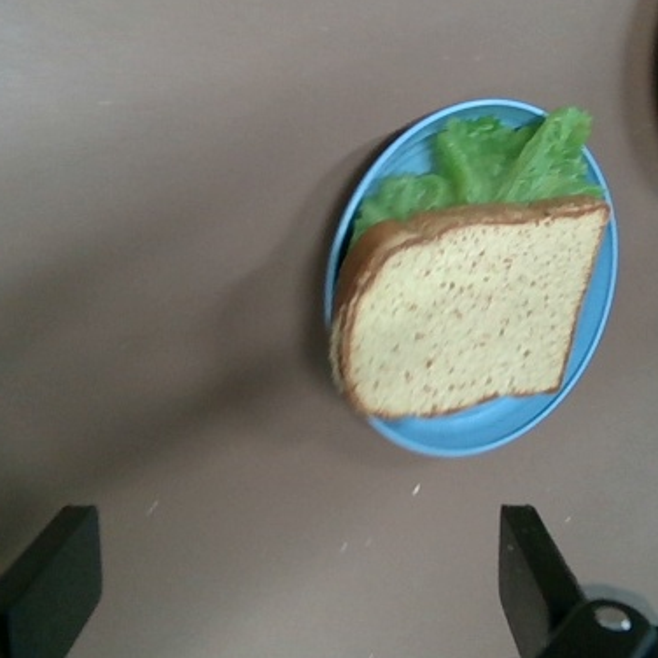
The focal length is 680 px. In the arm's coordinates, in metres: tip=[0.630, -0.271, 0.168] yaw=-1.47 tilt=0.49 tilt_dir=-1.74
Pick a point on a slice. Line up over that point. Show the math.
Slice: pixel (457, 300)
Where the gripper would land: (150, 327)
Error right in the picture ≈ 0.138 m
Error up in the picture ≈ 0.006 m
Picture right, in the arm's axes = (cos(yaw), sin(yaw)) = (cos(-1.47), sin(-1.47)) = (0.101, -0.995)
Picture up, in the arm's axes = (-sin(yaw), cos(yaw)) = (0.995, 0.101)
Move = error right · picture right + error up · picture up = 0.138 · (0.101, -0.995) + 0.006 · (0.995, 0.101) = (0.020, -0.137) m
New position = tip + move = (0.630, -0.271) + (0.020, -0.137) = (0.650, -0.408) m
Distance to move = √(0.020² + (-0.137)²) = 0.138 m
Lined up to begin with (within 0.02 m)? 0.138 ≥ 0.02, so no
